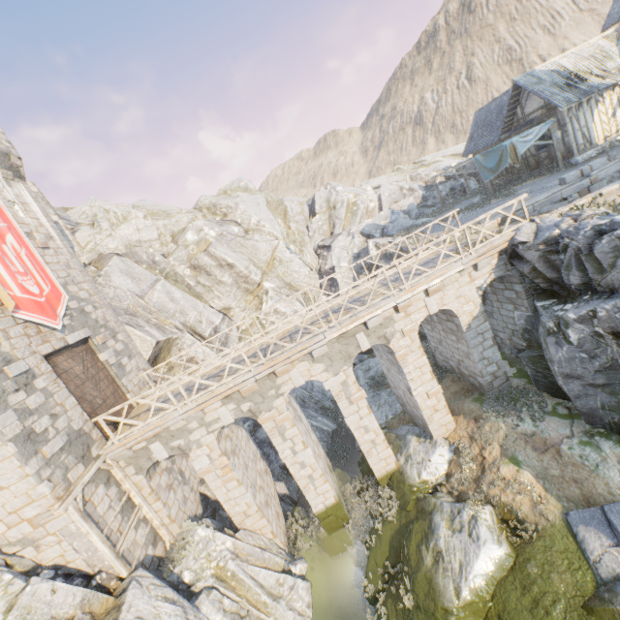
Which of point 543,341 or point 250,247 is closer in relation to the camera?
point 543,341

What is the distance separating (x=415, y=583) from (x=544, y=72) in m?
28.4

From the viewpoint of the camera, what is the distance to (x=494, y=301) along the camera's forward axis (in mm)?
15039

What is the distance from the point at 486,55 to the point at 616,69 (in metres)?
73.4

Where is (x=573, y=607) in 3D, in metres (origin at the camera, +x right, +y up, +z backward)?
(6.49, -7.32, -7.62)

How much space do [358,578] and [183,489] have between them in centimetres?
809

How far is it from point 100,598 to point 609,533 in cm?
1408

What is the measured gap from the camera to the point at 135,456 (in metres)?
11.6

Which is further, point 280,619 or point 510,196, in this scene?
point 510,196

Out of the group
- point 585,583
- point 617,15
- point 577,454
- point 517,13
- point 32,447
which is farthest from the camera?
point 517,13

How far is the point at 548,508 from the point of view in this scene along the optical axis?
376 inches

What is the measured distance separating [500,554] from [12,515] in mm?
14073

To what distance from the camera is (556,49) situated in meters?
61.4

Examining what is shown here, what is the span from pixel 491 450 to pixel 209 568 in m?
11.2

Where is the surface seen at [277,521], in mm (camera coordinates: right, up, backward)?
(-1471, -9591, -14047)

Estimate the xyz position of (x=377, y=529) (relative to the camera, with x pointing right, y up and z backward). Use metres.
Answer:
(2.63, -8.56, -12.09)

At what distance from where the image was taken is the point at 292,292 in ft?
92.5

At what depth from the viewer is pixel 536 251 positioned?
11.0 meters

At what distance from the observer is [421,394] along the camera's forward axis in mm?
13016

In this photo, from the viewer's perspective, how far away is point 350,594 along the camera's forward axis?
1118 centimetres

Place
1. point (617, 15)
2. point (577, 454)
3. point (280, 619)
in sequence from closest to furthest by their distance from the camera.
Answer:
point (577, 454) → point (280, 619) → point (617, 15)

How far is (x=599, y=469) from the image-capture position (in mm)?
9484

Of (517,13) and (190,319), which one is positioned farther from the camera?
(517,13)
